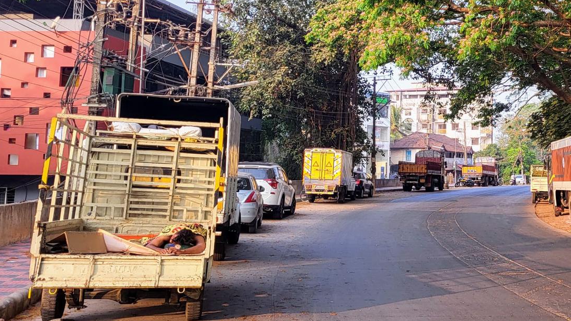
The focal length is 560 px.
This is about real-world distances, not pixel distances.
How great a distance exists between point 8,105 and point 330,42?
24.1m

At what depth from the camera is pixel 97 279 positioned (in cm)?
591

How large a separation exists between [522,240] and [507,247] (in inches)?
72.1

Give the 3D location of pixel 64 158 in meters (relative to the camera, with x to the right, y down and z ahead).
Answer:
(-2.84, -0.02, 7.15)

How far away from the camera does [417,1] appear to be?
1037 cm

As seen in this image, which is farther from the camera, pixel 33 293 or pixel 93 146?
pixel 93 146

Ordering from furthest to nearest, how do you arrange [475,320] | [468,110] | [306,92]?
[306,92], [468,110], [475,320]

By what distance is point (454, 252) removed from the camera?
1245 centimetres

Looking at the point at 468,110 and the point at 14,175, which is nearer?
the point at 468,110

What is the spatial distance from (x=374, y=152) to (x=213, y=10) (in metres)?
17.8

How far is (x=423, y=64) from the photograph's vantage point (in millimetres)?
15557

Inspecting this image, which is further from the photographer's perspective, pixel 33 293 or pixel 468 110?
pixel 468 110

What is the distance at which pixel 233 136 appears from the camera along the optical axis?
10.9 metres

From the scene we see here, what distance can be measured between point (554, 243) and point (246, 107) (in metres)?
20.8

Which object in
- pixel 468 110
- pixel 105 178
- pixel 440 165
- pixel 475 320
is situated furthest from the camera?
pixel 440 165

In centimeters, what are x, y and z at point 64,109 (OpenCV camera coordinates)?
(-332, -76, 831)

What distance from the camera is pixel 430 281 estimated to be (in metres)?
9.14

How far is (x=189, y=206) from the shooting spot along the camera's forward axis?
8602 millimetres

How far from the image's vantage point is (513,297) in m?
7.97

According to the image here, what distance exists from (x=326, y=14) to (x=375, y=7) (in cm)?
479

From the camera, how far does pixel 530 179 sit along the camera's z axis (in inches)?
1269

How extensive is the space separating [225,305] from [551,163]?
805 inches

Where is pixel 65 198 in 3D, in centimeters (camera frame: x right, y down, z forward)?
(-308, 53, 778)
